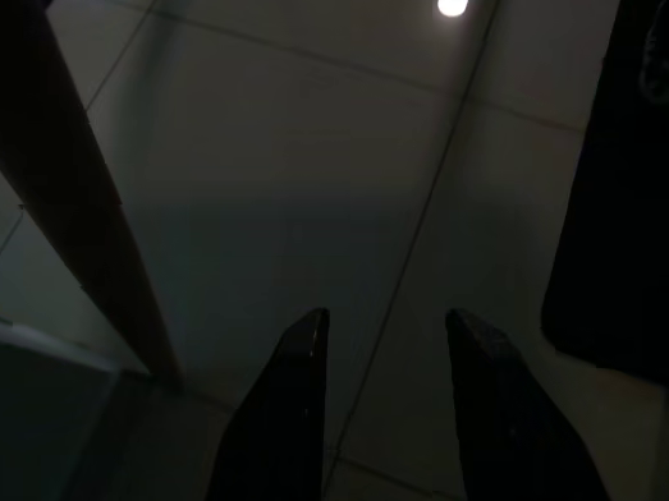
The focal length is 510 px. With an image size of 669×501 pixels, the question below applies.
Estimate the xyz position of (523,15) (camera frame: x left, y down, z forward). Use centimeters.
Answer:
(-32.9, -40.6, 87.9)

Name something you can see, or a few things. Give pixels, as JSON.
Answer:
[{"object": "table leg", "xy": [70, 189]}]

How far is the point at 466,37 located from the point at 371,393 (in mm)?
616

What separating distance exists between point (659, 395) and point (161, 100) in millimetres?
878

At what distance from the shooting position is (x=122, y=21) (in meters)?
0.925

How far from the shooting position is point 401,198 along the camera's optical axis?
786 millimetres

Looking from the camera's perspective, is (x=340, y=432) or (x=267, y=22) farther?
(x=267, y=22)

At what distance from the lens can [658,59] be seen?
0.815 m

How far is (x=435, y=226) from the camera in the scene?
76.6cm

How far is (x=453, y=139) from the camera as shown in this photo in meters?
0.815

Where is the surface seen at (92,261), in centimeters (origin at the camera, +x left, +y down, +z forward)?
(13.9, 0.7, 29.6)

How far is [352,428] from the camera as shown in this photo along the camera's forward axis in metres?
0.669

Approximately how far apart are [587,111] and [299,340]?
86.8 centimetres

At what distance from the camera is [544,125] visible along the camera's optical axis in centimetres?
81.2

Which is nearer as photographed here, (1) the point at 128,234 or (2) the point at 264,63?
(1) the point at 128,234

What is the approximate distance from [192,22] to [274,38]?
0.153 m

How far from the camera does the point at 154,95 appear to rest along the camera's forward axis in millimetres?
876

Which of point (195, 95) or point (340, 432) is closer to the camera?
point (340, 432)
